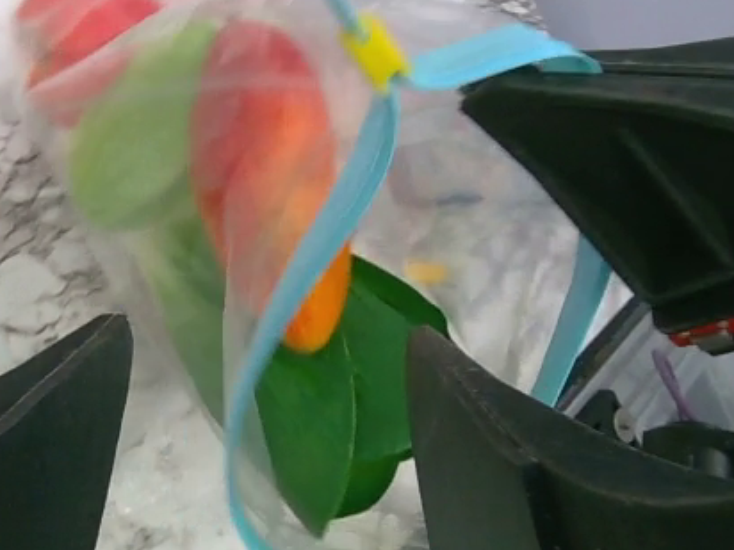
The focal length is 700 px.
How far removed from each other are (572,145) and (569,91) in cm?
1.6

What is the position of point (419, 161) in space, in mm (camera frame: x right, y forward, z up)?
(38, 520, 84)

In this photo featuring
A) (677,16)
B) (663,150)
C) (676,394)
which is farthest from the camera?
(676,394)

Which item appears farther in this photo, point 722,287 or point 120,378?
point 722,287

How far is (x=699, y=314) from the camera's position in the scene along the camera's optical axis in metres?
0.19

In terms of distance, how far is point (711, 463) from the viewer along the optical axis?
0.47m

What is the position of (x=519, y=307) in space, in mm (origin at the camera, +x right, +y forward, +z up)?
(123, 589, -26)

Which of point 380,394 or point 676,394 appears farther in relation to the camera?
point 676,394

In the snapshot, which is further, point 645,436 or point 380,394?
point 645,436

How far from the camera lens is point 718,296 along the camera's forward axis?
192 mm

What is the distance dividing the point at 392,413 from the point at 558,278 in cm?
41.7

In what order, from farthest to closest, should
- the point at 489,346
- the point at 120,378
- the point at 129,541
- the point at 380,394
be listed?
1. the point at 489,346
2. the point at 129,541
3. the point at 380,394
4. the point at 120,378

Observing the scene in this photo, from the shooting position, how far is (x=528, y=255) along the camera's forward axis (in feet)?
2.00

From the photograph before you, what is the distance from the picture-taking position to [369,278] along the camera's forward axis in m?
0.26

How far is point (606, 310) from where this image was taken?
669 mm

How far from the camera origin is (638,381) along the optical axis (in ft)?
2.23

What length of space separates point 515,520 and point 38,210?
13.23 inches

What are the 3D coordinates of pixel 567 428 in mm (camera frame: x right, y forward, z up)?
(26, 94, -20)

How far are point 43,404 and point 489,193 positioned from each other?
51.8 centimetres

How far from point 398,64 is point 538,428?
0.09 metres

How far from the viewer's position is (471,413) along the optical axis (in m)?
0.10

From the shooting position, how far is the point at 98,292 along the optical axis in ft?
1.19

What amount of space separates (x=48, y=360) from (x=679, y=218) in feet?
0.51
